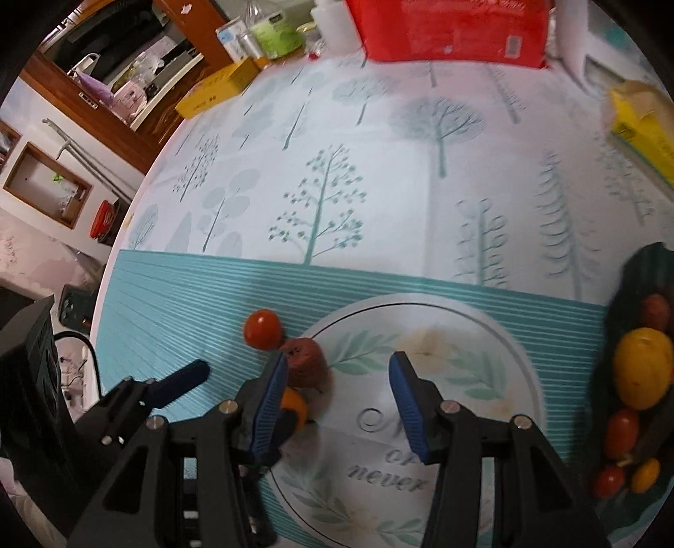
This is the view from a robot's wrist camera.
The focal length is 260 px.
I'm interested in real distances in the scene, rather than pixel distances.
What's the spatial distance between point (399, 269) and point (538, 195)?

13.5cm.

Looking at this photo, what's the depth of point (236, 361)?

19.0cm.

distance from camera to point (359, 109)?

23.2cm.

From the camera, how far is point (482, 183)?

16.6cm.

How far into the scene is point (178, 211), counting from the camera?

28.3cm.

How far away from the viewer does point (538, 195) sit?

14.8cm.

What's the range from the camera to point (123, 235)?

34.5cm.

